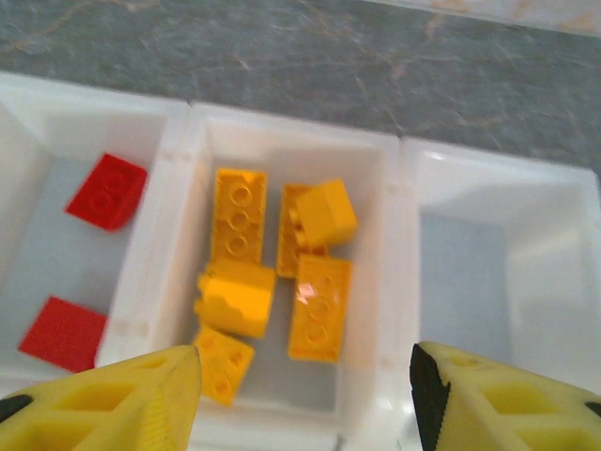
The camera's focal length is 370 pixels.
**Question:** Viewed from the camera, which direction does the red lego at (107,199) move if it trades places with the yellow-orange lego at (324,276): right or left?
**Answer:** Right.

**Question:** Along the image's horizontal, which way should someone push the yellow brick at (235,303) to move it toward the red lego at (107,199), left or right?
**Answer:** Left.

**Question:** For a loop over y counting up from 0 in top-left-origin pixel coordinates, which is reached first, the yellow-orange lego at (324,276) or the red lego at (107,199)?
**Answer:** The red lego.

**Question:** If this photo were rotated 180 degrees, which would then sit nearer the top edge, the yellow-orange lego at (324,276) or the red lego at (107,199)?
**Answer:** The yellow-orange lego.

